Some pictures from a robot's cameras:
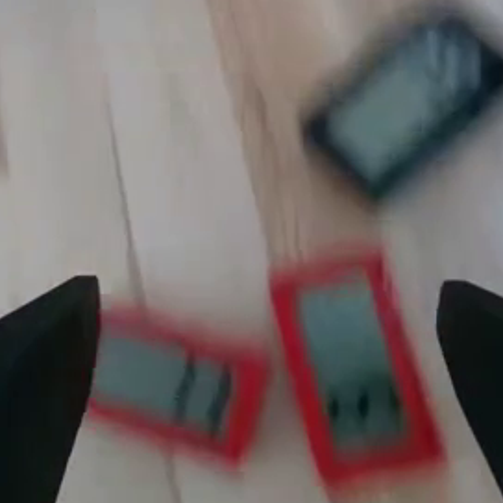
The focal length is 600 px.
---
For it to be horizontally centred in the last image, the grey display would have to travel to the left.
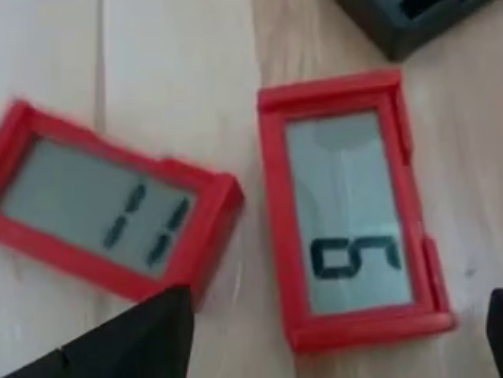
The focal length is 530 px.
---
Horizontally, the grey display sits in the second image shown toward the left.
